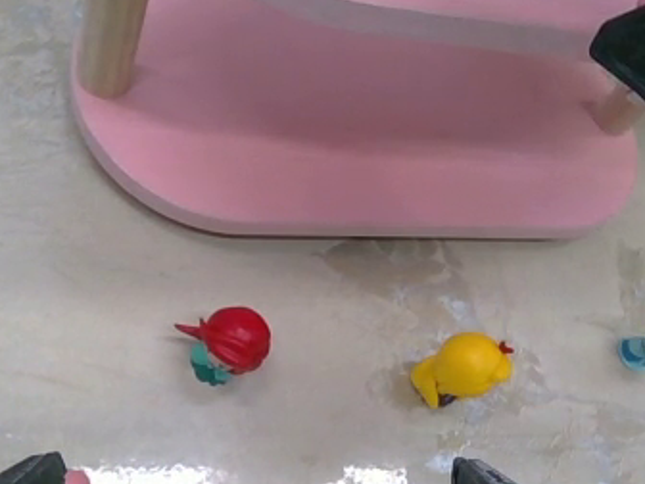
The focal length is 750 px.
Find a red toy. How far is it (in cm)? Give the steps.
Pixel: (231, 348)
Endpoints: (217, 312), (240, 373)
Span in pixels = sqrt((240 - 217)^2 + (373 - 312)^2) = 65 px
Physical span: about 3.3 cm
Depth = focal length * physical span / span in pixels = 750 * 3.3 / 65 = 38.1 cm
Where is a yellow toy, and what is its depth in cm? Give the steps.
Pixel: (469, 365)
Endpoints: (421, 393), (503, 344)
Span in pixels = sqrt((503 - 421)^2 + (393 - 344)^2) = 96 px
Physical span: about 5.5 cm
Depth = focal length * physical span / span in pixels = 750 * 5.5 / 96 = 43.0 cm
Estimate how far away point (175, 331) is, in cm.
40.6
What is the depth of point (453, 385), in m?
0.41
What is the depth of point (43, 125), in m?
0.42
